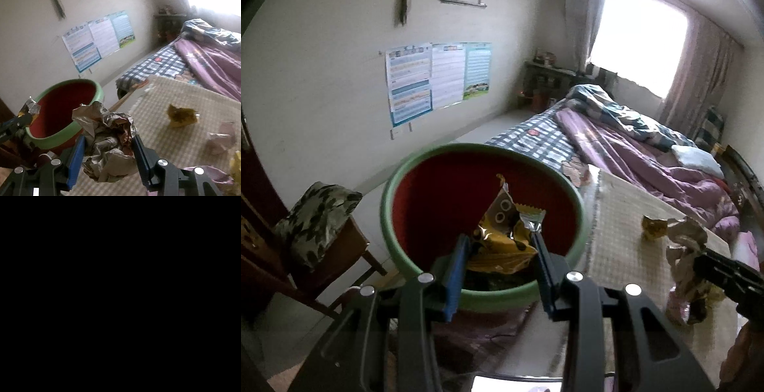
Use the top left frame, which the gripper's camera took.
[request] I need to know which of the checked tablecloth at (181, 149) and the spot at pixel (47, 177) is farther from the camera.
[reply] the checked tablecloth at (181, 149)
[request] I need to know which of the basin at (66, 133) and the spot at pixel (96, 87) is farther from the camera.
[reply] the spot at pixel (96, 87)
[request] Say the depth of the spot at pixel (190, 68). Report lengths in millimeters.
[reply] ~957mm
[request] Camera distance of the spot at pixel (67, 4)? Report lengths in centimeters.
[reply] ~112.8cm
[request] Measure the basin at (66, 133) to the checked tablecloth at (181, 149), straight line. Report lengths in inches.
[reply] ~8.7in
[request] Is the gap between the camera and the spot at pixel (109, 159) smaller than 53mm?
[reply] no
